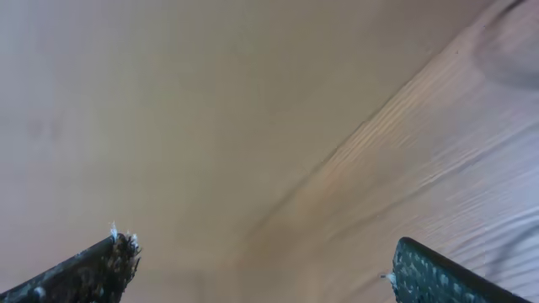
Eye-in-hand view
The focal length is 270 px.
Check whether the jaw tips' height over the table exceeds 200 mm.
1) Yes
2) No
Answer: 1
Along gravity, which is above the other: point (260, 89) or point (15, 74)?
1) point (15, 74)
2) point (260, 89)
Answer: 1
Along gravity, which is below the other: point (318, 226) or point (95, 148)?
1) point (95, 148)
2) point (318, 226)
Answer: 2
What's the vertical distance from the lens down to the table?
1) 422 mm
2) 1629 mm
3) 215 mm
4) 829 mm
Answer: 1
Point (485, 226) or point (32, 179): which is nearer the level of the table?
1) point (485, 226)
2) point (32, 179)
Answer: 1
